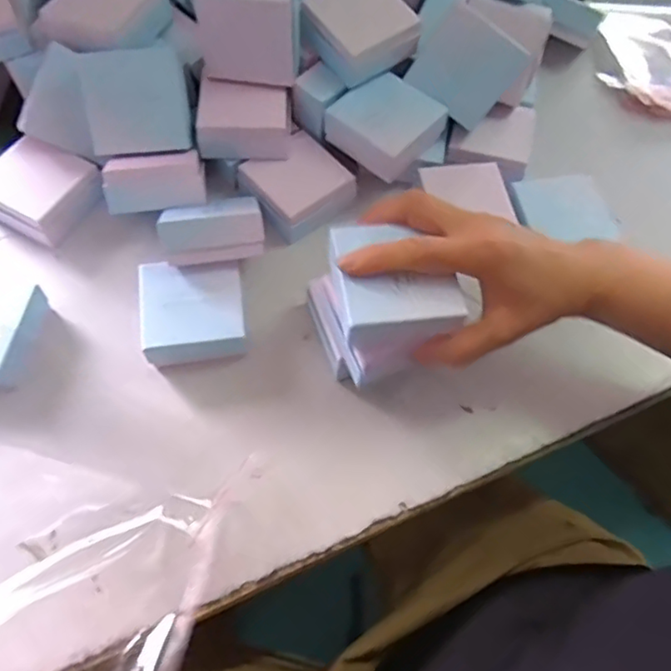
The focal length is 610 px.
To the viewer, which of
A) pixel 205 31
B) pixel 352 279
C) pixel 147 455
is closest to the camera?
pixel 352 279

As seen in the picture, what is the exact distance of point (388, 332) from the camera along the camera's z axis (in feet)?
1.231

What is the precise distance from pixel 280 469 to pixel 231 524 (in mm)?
50

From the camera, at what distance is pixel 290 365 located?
1.546 feet

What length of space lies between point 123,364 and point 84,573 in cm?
15.0

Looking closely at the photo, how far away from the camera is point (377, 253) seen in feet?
1.201

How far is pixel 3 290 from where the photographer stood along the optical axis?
0.489m

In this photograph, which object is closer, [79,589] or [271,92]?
[79,589]

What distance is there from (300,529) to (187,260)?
8.33 inches

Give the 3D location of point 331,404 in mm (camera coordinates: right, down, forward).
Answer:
(-3, 51, 454)

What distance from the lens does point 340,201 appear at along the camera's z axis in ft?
1.748

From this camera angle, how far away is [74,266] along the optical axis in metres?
0.505

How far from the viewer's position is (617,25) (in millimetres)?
670

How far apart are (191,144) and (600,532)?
0.493 metres

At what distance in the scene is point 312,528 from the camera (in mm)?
416

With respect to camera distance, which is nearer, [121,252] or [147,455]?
[147,455]

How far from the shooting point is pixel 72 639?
0.374 meters

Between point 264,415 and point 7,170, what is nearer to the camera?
point 264,415

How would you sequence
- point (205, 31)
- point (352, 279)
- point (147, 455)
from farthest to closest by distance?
1. point (205, 31)
2. point (147, 455)
3. point (352, 279)

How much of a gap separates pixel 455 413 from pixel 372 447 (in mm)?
70

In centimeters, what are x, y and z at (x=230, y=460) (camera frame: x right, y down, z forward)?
(-7.4, 8.8, 42.8)

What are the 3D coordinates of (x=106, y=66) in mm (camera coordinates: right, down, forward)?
(-173, -204, 461)

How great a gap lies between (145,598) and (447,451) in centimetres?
22.7
